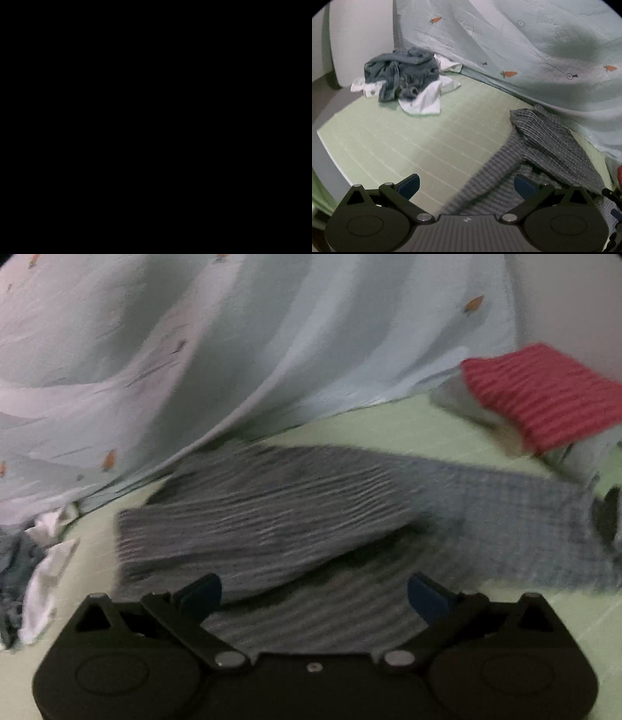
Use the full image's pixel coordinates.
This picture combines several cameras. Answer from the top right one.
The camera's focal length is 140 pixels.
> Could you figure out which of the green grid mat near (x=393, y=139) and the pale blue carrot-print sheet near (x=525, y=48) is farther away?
The pale blue carrot-print sheet.
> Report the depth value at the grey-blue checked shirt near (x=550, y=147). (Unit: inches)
Around 15.6 inches.
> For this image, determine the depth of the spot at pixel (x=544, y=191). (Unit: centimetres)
Around 8.3 centimetres.
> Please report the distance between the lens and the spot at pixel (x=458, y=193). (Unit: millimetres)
Around 303 millimetres.
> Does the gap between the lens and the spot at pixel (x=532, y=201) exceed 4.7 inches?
Nope.
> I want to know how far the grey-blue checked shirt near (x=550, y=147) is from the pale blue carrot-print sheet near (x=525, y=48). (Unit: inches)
Around 16.2 inches.
